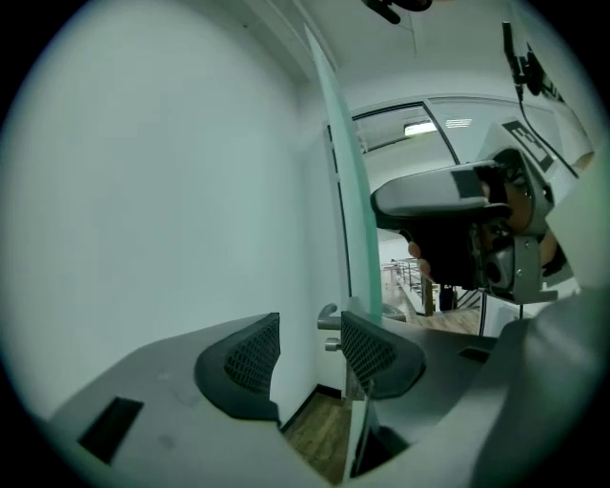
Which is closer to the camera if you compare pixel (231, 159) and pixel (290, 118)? pixel (231, 159)
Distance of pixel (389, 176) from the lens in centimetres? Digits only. 260.2
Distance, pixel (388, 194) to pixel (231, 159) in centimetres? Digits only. 75.0
